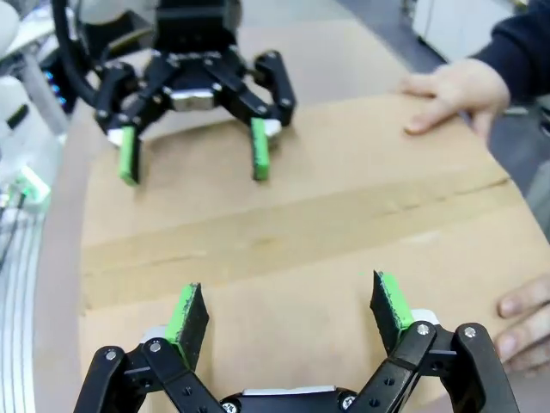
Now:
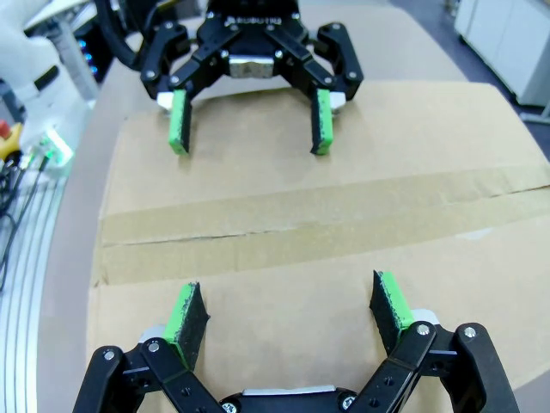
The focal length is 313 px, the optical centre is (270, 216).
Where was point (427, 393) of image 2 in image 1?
hidden
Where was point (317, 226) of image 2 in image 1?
[268, 243]
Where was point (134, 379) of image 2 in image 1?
on the gripper
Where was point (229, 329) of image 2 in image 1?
hidden
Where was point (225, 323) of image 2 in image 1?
hidden
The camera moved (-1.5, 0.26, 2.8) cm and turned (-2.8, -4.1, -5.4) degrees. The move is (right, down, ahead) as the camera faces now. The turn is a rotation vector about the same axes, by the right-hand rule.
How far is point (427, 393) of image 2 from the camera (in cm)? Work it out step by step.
In image 1: hidden, so can't triangulate
Estimated depth: about 12.1 cm
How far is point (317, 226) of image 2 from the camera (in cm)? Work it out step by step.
In image 1: (268, 243)
Lens distortion: small
Without the rotation = (268, 243) rotated by (2.8, 4.1, 5.4) degrees = (289, 228)
Shift in x = 289 - 317 = -28 px
Pixels from centre = 289 - 270 = 19 px
Depth = (focal length * move right - pixels from centre * move ahead) / shift = (313 * (-1.5) - 19 * 2.8) / (-28) = (-469.5 - 53.2) / (-28) = -522.7 / (-28) = 18.7 cm
